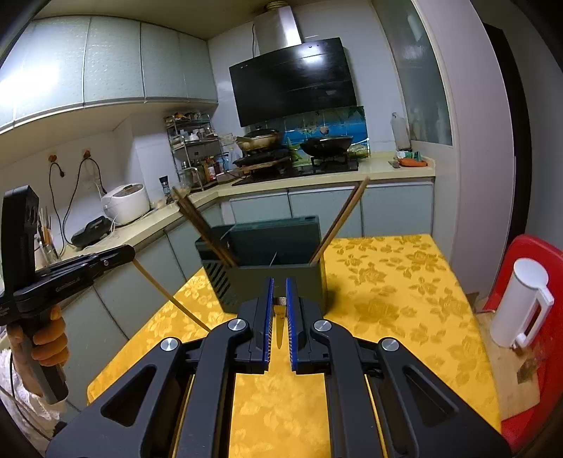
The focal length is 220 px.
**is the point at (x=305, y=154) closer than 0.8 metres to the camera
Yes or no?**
no

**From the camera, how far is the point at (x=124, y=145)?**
Looks like 109 centimetres.

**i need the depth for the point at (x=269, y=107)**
That's 134 centimetres.

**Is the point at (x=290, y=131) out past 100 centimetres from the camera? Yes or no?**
yes

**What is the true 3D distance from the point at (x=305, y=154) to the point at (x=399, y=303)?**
It's about 139 centimetres.

